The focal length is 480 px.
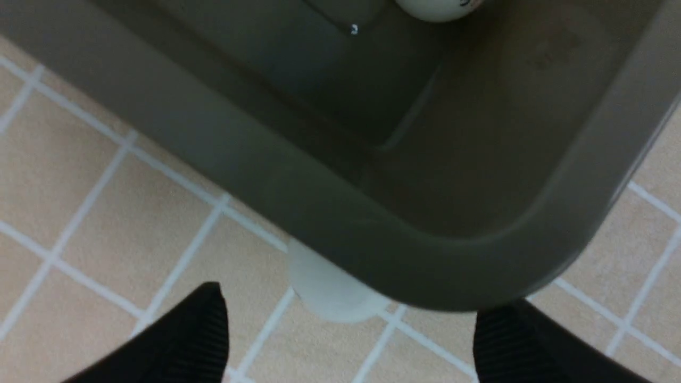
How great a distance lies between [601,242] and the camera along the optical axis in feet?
0.61

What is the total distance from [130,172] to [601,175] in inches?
5.83

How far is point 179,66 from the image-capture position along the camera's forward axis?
0.09 meters

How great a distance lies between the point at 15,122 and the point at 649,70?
0.19m

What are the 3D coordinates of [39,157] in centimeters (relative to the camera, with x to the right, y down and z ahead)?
(-10.6, -1.4, 16.9)

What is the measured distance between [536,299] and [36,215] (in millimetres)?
184

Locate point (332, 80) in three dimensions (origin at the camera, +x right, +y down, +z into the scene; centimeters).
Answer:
(-0.4, -4.3, 17.7)

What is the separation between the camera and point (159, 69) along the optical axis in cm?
8.6

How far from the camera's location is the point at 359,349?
178mm

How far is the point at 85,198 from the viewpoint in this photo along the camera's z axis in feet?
0.56

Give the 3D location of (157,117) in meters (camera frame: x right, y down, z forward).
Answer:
(-0.033, -0.014, 0.086)

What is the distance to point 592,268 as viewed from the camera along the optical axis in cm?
18.6

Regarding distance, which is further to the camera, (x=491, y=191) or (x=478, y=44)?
(x=478, y=44)

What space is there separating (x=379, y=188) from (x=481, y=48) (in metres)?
0.09

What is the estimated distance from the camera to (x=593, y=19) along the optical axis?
0.11 metres

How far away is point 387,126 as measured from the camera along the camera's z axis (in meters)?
0.18

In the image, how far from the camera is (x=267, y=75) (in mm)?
174

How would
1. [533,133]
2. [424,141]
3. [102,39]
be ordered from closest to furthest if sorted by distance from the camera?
[102,39], [533,133], [424,141]

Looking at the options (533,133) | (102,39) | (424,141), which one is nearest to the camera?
(102,39)

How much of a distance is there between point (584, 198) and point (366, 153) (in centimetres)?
9.2

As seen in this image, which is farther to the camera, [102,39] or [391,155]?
[391,155]

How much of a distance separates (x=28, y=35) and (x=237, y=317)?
0.12 m

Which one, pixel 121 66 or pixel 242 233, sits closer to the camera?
pixel 121 66
